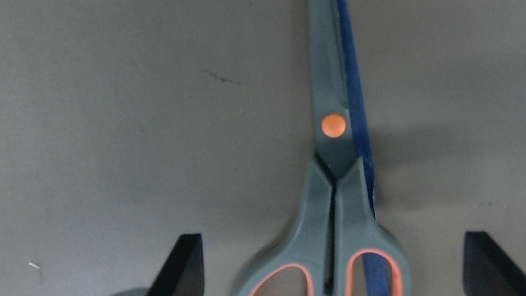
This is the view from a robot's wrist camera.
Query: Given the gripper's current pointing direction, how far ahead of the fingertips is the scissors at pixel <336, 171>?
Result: 26 millimetres.
